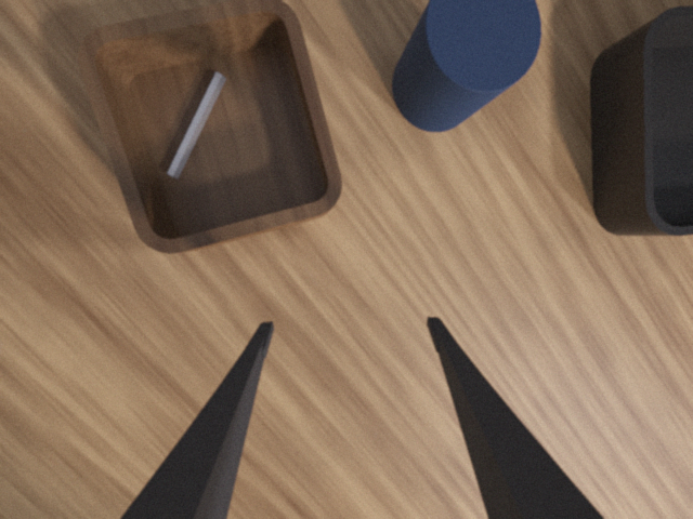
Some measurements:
What is the depth value of the tray at pixel 237,135?
a: 17.1cm
b: 35.3cm
c: 4.0cm
d: 8.3cm
Answer:
a
How far from the tray at pixel 237,135 is the spot at pixel 179,110?
a: 3.2cm
b: 1.8cm
Answer:
a
What depth would a depth sensor at the camera report for the spot at pixel 452,252?
a: 38.5cm
b: 19.4cm
c: 76.4cm
d: 151.6cm
Answer:
b
Which one is less deep in the scene, the spot at pixel 48,363 or the cylinder at pixel 463,58?
a: the spot at pixel 48,363
b: the cylinder at pixel 463,58
Answer:
b
Say the depth of the spot at pixel 209,296.
a: 10.3cm
b: 17.9cm
Answer:
b
Is the spot at pixel 507,23 or the spot at pixel 664,34 the nearer one?
a: the spot at pixel 507,23
b: the spot at pixel 664,34
Answer:
a
What's the depth to the spot at pixel 162,386?
a: 17.9cm
b: 32.5cm
Answer:
a
